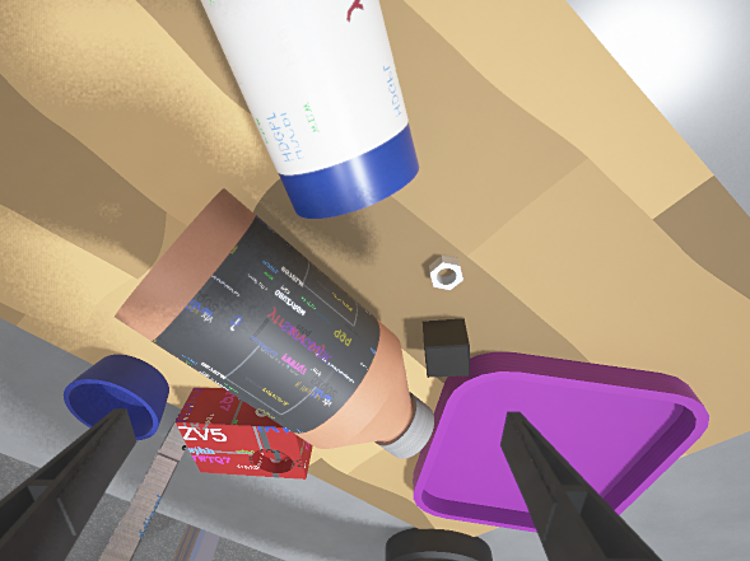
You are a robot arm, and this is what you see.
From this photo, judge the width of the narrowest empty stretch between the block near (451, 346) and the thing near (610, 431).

0.8 cm

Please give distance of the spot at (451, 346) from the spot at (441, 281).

3.0 cm

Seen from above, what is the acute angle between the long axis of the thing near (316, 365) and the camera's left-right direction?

46°

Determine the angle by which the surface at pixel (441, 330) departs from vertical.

0°

